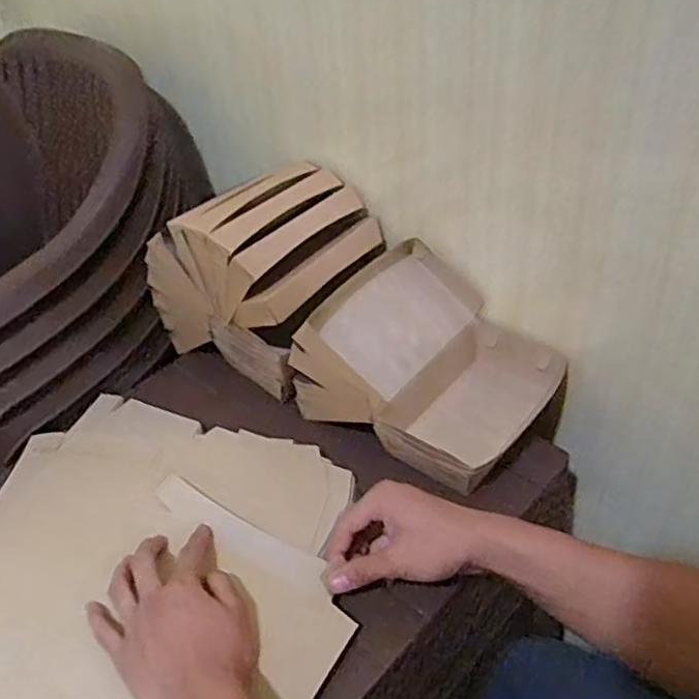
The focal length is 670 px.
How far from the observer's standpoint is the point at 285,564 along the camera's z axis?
22.71 inches

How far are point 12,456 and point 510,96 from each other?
2.066 feet

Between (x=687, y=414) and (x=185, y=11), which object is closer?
(x=687, y=414)

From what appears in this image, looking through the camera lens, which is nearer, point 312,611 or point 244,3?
point 312,611

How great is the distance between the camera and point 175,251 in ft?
2.38

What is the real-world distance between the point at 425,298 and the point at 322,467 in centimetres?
21.3

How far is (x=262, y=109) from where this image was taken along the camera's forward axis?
837mm

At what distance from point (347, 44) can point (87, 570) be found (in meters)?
0.56

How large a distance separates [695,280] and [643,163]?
0.11 metres

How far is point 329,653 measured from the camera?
51.2 centimetres

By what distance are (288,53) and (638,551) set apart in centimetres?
64.9

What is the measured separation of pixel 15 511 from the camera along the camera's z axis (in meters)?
0.63

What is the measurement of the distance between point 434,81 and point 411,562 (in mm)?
453

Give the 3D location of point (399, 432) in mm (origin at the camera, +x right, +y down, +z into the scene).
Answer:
(47, 78, 626)

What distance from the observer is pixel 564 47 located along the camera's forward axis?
52.8 centimetres

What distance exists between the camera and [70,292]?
0.76 m

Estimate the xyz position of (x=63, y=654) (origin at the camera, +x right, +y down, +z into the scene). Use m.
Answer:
(-0.230, 0.245, 0.537)

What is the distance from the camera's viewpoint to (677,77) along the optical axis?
488 millimetres

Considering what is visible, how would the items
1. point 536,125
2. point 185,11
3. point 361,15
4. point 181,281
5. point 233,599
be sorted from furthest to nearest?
point 185,11 → point 181,281 → point 361,15 → point 536,125 → point 233,599

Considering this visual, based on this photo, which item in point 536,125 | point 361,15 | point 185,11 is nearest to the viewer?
point 536,125

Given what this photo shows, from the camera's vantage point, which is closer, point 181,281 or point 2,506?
point 2,506

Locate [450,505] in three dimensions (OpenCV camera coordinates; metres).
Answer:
(0.081, 0.125, 0.535)

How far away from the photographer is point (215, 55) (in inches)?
33.44
